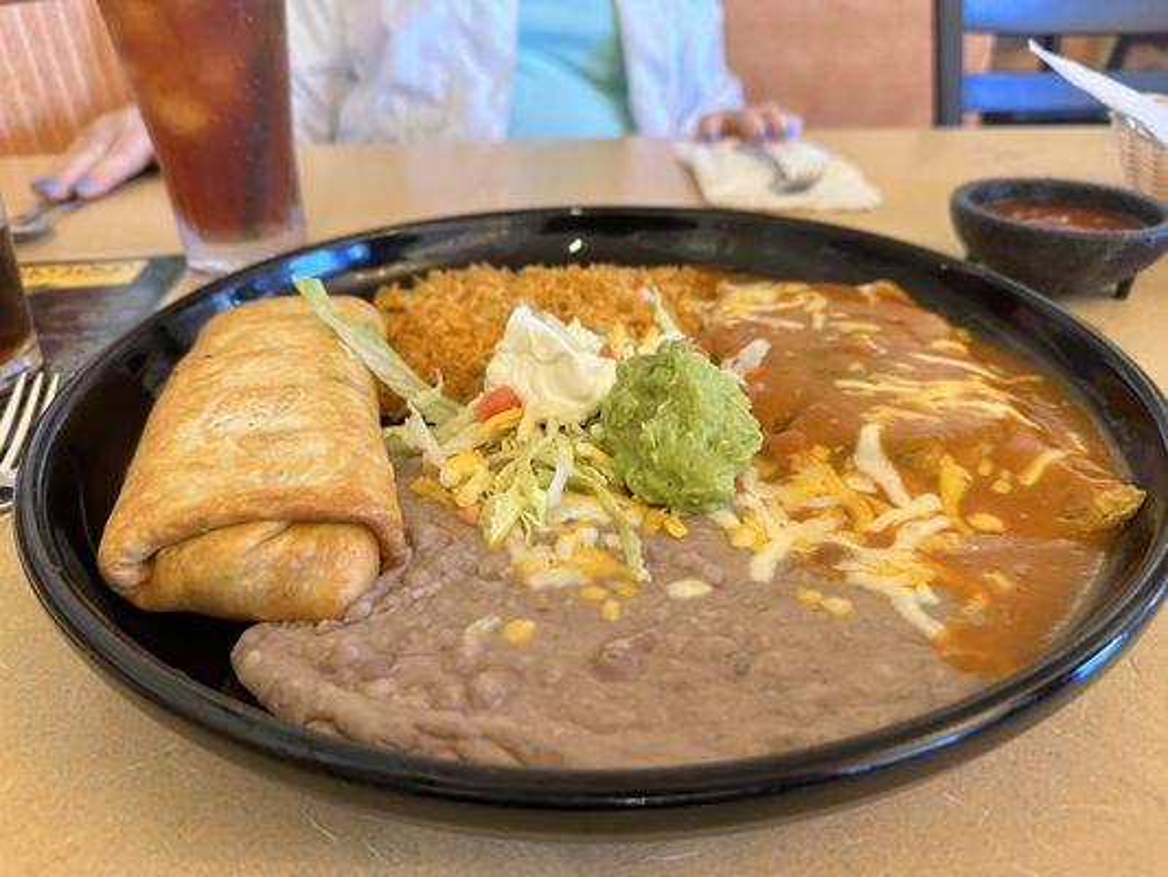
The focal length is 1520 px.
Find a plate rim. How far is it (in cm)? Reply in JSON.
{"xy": [586, 783], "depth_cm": 32.3}
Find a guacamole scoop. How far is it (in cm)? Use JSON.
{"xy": [678, 428], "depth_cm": 43.6}
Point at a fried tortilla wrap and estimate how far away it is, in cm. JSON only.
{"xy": [259, 476], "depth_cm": 41.1}
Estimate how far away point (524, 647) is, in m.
0.385
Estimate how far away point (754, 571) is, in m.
0.413
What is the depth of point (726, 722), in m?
0.359
